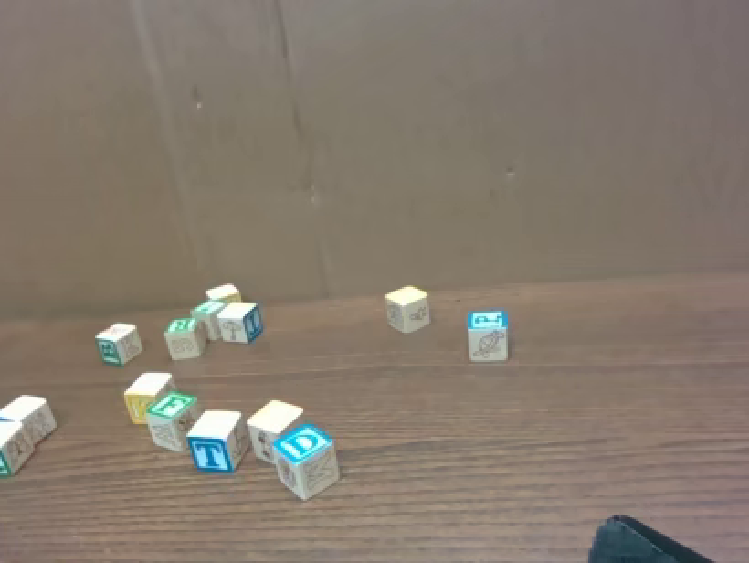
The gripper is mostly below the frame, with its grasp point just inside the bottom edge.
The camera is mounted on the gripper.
**How far to the left or right of where the gripper is pointing is the cream cube seen at x=280, y=414?**
21 millimetres left

**how far till the fingertips are even with the cream cube seen at x=280, y=414**
275 millimetres

